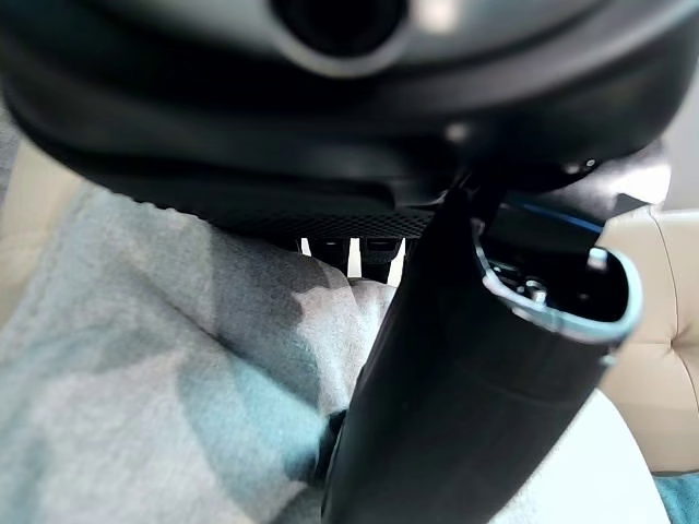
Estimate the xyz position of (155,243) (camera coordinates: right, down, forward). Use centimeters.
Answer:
(-5.2, -0.8, 8.2)

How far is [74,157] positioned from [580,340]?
3.12 inches

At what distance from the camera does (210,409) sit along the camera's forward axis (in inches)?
2.97

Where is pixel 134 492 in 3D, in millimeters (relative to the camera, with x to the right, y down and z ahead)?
(-43, 40, 61)

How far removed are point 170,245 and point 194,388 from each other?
3.5 cm

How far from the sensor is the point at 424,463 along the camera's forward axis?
0.061 m

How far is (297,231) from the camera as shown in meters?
0.080

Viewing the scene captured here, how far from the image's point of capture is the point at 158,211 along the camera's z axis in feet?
0.271

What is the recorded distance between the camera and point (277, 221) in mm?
73

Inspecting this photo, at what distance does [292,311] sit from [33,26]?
0.063 m

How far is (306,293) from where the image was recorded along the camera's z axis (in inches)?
3.54

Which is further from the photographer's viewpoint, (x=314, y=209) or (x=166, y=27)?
(x=314, y=209)

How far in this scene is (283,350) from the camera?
7.8 cm

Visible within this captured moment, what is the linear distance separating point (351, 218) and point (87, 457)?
0.227 ft

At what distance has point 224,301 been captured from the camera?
78mm

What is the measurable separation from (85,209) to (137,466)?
6.9cm

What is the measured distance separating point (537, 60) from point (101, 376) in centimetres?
9.8

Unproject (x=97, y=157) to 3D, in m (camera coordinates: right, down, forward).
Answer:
(-0.041, -0.018, 0.051)

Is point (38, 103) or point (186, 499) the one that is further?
point (186, 499)

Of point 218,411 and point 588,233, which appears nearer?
point 588,233

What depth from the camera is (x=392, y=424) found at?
0.206 ft
